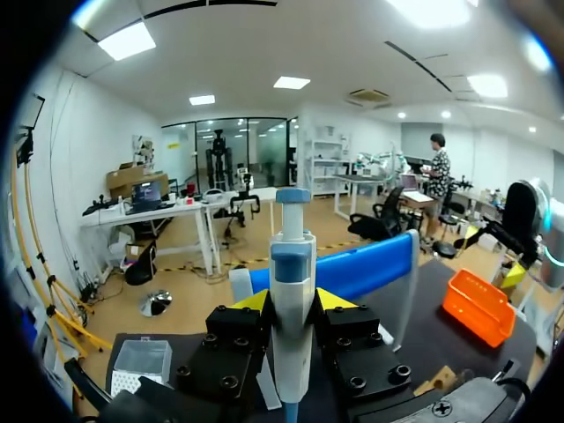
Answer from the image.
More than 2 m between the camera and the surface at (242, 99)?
yes
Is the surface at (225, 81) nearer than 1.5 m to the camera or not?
no
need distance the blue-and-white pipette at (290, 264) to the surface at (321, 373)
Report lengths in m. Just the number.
0.35
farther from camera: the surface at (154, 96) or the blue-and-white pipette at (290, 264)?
surface at (154, 96)
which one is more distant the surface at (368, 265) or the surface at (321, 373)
surface at (321, 373)
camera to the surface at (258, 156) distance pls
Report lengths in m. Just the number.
5.49
